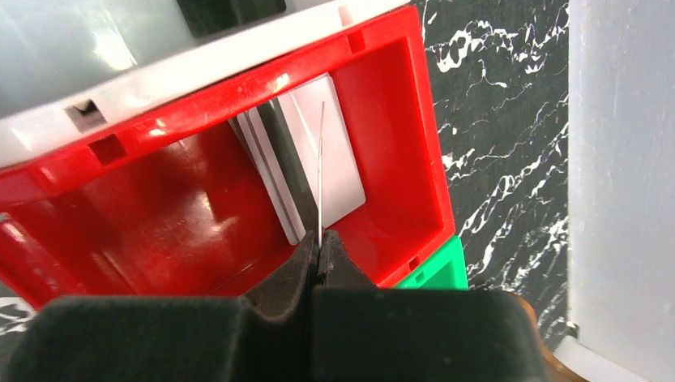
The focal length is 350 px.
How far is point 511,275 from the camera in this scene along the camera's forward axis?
1.382 ft

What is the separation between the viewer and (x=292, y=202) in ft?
0.669

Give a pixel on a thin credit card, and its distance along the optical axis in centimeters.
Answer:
(321, 172), 20.5 centimeters

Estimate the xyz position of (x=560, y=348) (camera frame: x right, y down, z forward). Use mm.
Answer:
(392, 277, 606)

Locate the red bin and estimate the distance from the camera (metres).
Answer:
(400,119), 0.170 metres

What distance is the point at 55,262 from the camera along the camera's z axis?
122mm

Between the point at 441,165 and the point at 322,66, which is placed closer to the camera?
the point at 322,66

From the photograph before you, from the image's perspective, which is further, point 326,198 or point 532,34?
point 532,34

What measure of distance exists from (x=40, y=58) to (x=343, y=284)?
0.497ft

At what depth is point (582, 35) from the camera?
37.7 centimetres

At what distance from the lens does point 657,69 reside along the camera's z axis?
0.343 m

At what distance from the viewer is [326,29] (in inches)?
4.81

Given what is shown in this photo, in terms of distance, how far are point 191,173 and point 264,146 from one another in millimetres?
40

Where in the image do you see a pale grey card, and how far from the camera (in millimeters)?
[339, 160], 214 millimeters

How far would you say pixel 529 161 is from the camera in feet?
1.251

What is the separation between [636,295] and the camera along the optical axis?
482mm

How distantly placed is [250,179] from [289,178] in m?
0.022

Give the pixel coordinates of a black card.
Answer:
(230, 10)

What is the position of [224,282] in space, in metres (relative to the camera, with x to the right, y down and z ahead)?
(-0.066, 0.054, 0.206)

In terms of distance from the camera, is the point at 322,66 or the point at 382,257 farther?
the point at 382,257

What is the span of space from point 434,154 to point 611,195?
1.334ft
